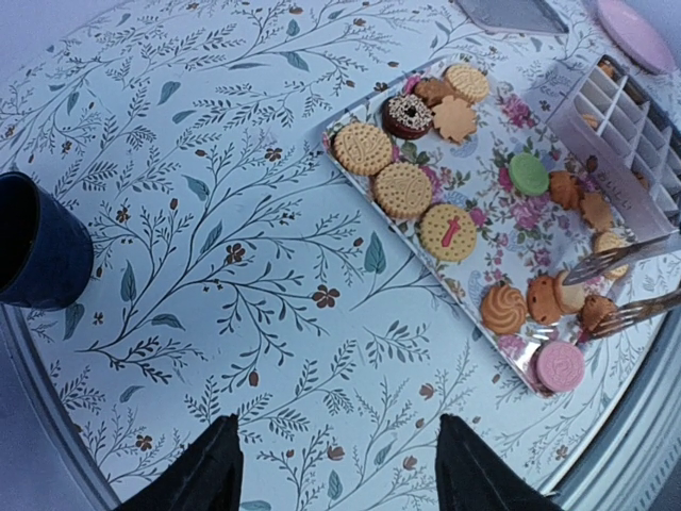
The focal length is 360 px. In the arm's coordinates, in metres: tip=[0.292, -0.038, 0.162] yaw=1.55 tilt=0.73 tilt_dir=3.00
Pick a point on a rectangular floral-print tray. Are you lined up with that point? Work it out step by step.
Rectangular floral-print tray: pixel (530, 238)
Going straight down, the gripper lands at: (316, 385)
Gap right in the image: about 0.188 m
Gap up in the image: about 0.115 m
Image right, in the arm's axes = (cos(yaw), sin(yaw)) = (cos(1.55), sin(1.55)) = (0.021, 1.000)
Image up, in the arm's axes = (-sin(yaw), cos(yaw)) = (-1.000, 0.021)
Move = gap right * image right + gap up * image up = 0.188 * (0.021, 1.000) + 0.115 * (-1.000, 0.021) = (-0.111, 0.190) m
New position = tip + move = (0.292, -0.038) + (-0.111, 0.190) = (0.181, 0.152) m
Length of the move = sqrt((-0.111)^2 + 0.190^2) = 0.220 m
Lined up (within 0.02 m)? 0.220 >= 0.02, so no
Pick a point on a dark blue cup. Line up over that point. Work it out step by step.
Dark blue cup: pixel (46, 245)
Going straight down, the gripper lands at: (316, 385)
Gap right in the image: about -0.181 m
Gap up in the image: about 0.078 m
Image right, in the arm's axes = (cos(yaw), sin(yaw)) = (cos(1.55), sin(1.55)) = (0.021, 1.000)
Image up, in the arm's axes = (-sin(yaw), cos(yaw)) = (-1.000, 0.021)
Move = gap right * image right + gap up * image up = -0.181 * (0.021, 1.000) + 0.078 * (-1.000, 0.021) = (-0.082, -0.179) m
New position = tip + move = (0.292, -0.038) + (-0.082, -0.179) = (0.210, -0.217) m
Length of the move = sqrt((-0.082)^2 + (-0.179)^2) = 0.197 m
Already lined up (within 0.02 m)? 0.197 >= 0.02, so no
